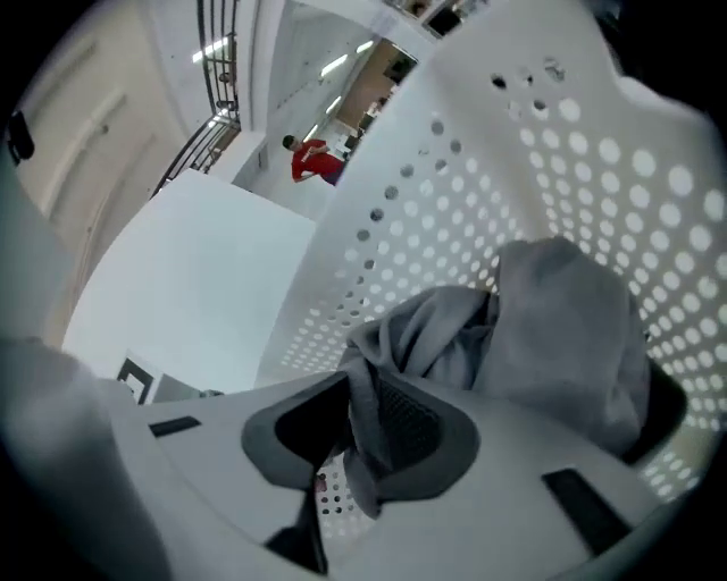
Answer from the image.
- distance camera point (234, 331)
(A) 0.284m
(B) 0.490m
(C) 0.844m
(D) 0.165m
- (C) 0.844m
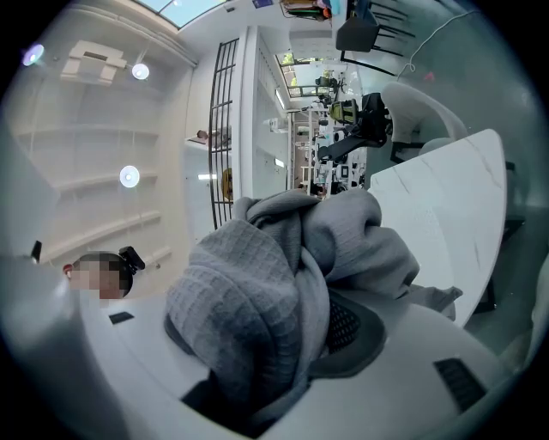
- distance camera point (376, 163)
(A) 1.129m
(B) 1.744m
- (B) 1.744m
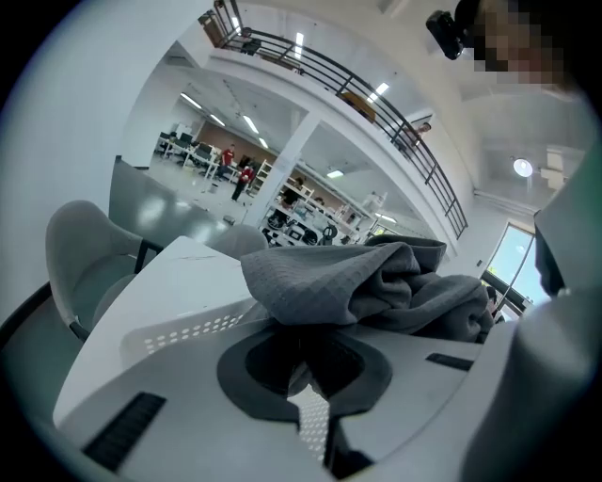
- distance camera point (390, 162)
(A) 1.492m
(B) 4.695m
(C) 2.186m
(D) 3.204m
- (C) 2.186m
